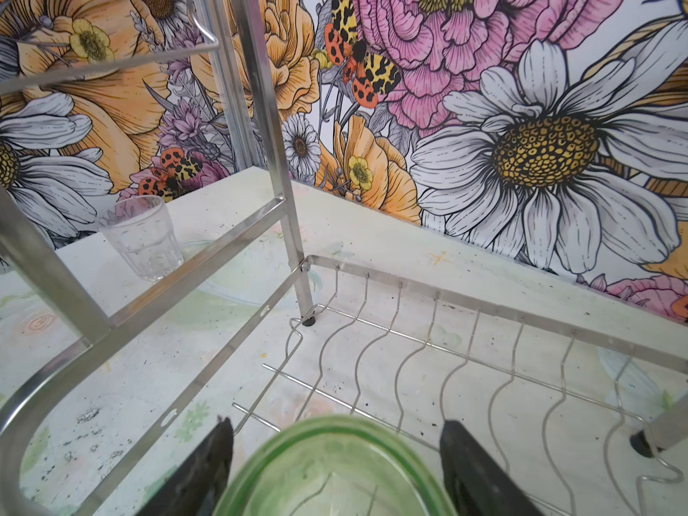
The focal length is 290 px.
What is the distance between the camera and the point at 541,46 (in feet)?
1.039

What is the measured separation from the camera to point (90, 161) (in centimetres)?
54.1

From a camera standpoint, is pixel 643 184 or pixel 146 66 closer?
pixel 643 184

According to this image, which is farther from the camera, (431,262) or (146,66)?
(146,66)

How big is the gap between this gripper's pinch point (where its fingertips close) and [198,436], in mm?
221

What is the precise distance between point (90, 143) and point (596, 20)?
740mm

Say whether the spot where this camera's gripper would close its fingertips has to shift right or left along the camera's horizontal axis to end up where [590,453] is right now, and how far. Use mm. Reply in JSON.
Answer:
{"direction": "right", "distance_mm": 197}

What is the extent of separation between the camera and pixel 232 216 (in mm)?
542

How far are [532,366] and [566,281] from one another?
182 millimetres

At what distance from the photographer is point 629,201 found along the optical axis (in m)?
0.322

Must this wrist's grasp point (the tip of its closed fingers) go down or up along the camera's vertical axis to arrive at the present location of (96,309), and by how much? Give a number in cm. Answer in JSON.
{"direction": "up", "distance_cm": 3.2}

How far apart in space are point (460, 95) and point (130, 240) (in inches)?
17.98

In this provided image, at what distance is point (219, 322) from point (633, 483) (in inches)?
15.62

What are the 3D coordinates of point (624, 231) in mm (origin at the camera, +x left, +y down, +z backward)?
(-316, -27, -335)

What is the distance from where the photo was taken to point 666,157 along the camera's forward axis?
0.291 metres

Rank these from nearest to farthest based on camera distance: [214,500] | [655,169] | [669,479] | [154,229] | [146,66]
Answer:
1. [214,500]
2. [669,479]
3. [655,169]
4. [154,229]
5. [146,66]

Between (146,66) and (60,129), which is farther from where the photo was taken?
(146,66)

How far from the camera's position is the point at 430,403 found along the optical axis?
0.259m

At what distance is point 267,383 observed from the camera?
0.925 feet

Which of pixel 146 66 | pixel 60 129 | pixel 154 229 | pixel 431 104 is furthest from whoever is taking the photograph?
pixel 146 66

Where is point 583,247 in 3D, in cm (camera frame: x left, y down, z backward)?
(-29.9, -1.2, -36.9)

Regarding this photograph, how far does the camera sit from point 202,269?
0.617 feet

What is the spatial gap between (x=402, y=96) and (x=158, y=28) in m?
0.485

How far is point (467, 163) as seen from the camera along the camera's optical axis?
41.8 centimetres

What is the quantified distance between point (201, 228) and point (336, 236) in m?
0.244

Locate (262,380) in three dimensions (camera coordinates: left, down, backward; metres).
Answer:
(0.082, 0.116, -0.285)

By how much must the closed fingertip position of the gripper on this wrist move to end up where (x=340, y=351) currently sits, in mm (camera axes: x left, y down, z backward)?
(1, 39, -214)
